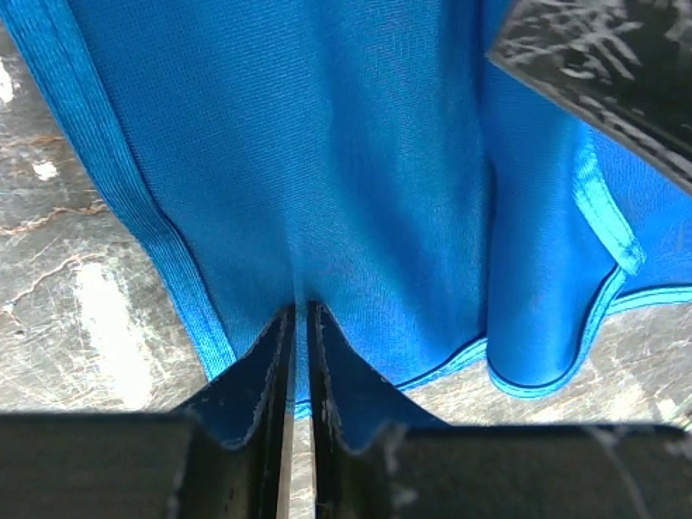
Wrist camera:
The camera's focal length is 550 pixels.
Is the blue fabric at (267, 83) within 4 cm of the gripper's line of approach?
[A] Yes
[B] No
B

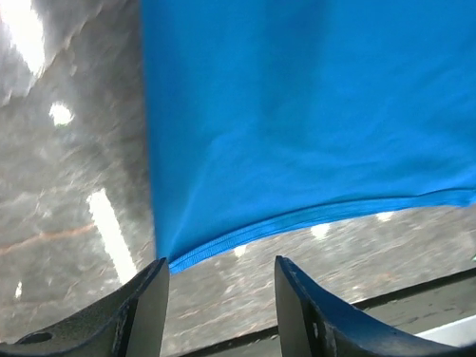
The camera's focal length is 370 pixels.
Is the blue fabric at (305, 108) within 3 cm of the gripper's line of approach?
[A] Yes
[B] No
B

